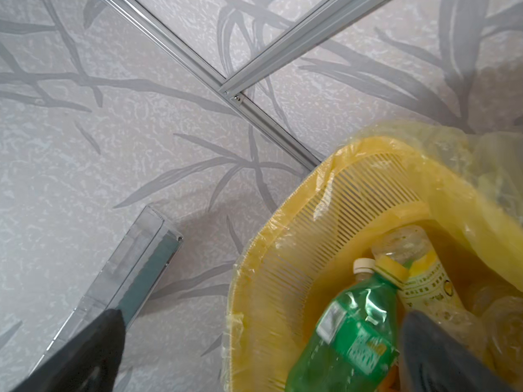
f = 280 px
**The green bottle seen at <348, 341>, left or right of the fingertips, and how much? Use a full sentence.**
The arm's lateral step to align the jaws with the green bottle seen at <348, 341> is 7.9 cm to the right.

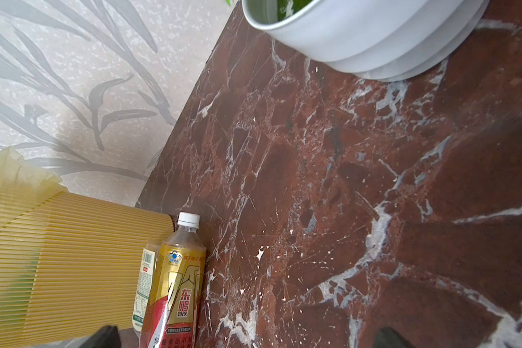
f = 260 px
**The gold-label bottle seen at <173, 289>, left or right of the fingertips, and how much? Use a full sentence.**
The arm's lateral step to align the jaws with the gold-label bottle seen at <173, 289> is 8.7 cm to the left.

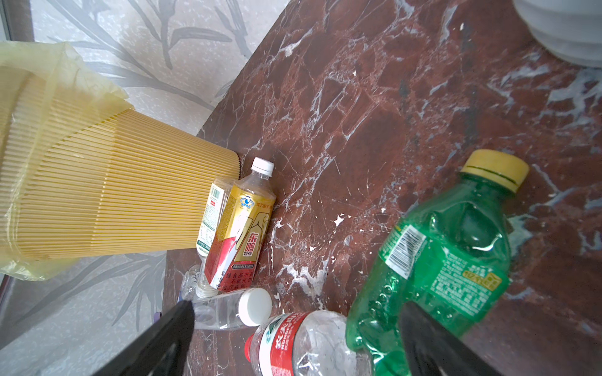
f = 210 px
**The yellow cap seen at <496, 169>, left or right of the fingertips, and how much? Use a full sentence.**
The arm's lateral step to align the jaws with the yellow cap seen at <496, 169> is 12.5 cm to the right.

